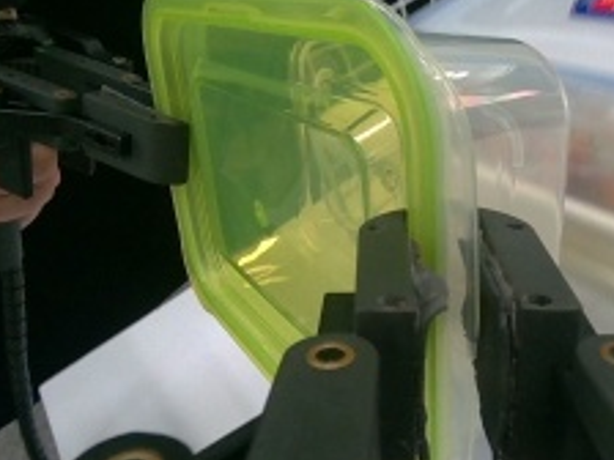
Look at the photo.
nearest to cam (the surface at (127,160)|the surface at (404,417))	the surface at (404,417)
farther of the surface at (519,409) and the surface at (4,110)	the surface at (4,110)
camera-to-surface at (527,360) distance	7 cm
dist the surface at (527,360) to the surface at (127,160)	18 cm
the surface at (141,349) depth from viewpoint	59 cm
